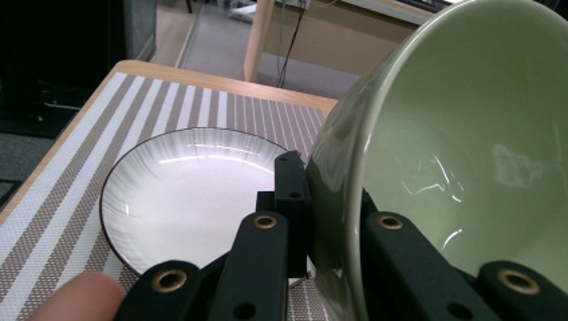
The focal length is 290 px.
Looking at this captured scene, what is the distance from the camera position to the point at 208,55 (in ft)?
7.237

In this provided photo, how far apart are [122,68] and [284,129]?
0.795 ft

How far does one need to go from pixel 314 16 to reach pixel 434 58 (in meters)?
1.531

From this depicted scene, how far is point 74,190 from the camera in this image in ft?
0.773

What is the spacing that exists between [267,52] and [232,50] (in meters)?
0.965

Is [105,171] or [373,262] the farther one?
[105,171]

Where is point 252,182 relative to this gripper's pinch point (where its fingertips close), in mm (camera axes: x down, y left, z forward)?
(14, 41, 177)

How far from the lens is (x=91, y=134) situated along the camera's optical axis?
29.0 centimetres

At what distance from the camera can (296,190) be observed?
0.084m

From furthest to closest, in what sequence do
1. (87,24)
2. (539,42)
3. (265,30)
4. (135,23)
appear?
(265,30), (135,23), (87,24), (539,42)

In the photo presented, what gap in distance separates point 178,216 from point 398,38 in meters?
1.722

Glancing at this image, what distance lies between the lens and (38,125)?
113.5 centimetres

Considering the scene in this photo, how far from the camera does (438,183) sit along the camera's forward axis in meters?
0.165

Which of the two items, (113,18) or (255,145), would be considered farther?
(113,18)

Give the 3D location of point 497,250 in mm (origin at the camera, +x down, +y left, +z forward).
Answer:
(49, -116, 157)

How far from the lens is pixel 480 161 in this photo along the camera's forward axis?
0.535 feet

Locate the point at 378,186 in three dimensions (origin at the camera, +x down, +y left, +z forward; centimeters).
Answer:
(1.4, -5.0, 15.3)

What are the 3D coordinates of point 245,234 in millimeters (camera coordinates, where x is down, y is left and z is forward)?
(17, 9, 68)

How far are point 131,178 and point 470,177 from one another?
24.2 cm

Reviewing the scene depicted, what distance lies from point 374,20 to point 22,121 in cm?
166.5

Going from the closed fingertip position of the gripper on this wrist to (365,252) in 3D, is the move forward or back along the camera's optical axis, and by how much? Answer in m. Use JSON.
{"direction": "back", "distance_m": 0.043}

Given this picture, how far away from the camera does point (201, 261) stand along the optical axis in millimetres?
213

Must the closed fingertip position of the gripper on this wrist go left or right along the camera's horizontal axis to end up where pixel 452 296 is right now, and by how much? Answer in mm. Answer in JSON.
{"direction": "right", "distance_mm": 19}

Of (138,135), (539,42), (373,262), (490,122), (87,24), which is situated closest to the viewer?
(373,262)

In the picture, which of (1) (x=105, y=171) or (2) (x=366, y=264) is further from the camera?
(1) (x=105, y=171)

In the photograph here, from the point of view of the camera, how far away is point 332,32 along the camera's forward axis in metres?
1.542

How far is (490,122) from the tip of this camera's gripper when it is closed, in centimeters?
11.4
